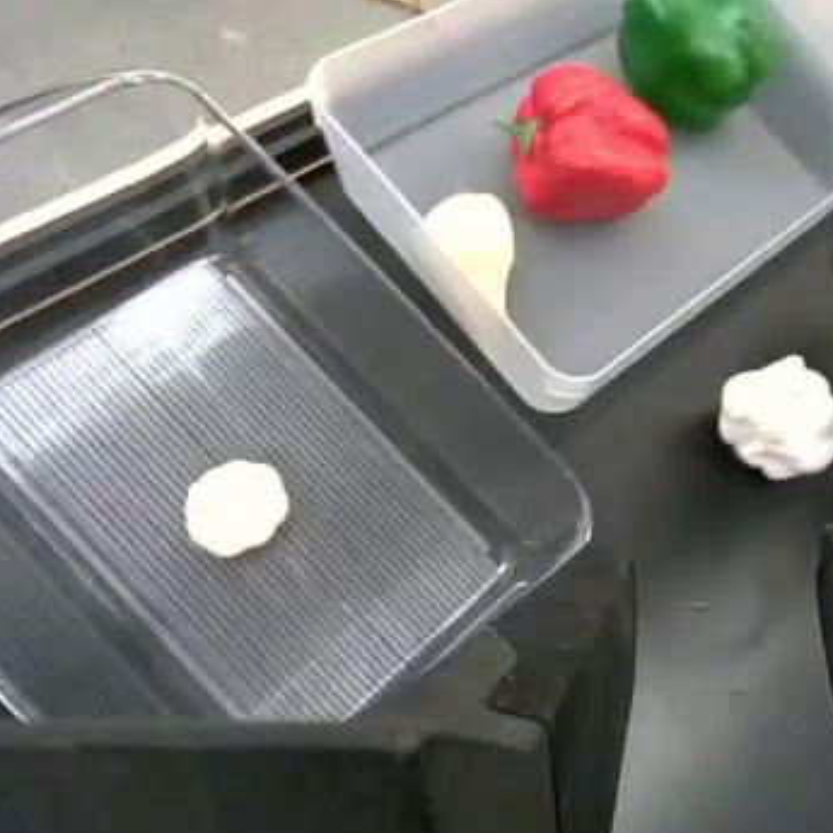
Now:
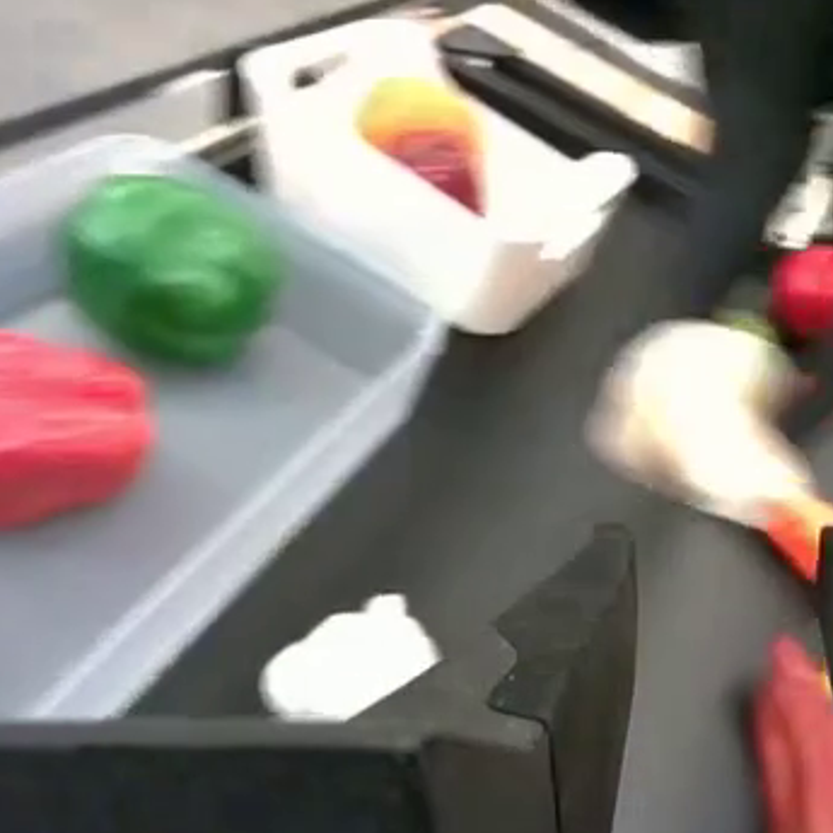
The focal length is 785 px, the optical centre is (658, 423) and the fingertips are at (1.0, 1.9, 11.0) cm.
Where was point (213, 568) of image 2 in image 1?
[697, 305]
